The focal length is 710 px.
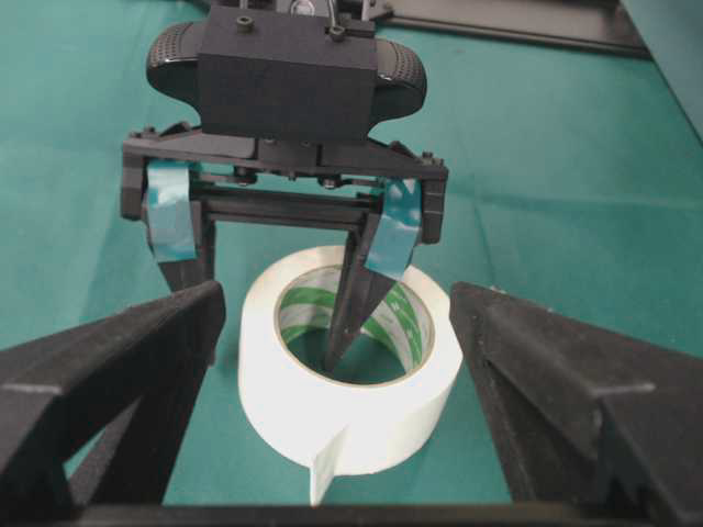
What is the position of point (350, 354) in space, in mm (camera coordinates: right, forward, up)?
(2, 402, -45)

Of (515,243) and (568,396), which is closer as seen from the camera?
(568,396)

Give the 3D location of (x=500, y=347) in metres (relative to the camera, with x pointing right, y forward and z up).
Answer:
(0.026, 0.119, -0.012)

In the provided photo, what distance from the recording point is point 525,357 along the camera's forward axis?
0.346ft

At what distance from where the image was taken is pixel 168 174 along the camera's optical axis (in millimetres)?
284

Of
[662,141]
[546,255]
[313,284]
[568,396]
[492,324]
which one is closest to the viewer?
[568,396]

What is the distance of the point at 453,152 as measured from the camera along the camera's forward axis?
0.57 meters

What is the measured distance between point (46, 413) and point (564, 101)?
0.64 metres

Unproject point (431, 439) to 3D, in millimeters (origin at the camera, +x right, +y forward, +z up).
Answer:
(43, 369, -86)

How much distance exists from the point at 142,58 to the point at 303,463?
0.40 meters

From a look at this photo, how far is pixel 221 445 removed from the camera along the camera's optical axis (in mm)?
351

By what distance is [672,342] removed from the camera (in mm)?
445

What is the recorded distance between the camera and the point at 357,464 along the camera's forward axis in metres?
0.34

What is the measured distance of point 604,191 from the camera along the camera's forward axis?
0.55 metres

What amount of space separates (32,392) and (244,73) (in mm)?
155

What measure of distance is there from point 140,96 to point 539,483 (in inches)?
20.26

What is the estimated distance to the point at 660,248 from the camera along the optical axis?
512 millimetres

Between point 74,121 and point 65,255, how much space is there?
0.14 meters

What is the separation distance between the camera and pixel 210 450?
348 millimetres

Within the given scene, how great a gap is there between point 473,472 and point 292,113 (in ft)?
0.71

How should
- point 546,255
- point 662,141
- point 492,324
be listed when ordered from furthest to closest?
point 662,141, point 546,255, point 492,324

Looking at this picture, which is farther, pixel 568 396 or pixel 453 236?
pixel 453 236

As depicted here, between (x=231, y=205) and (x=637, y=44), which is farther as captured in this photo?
(x=637, y=44)
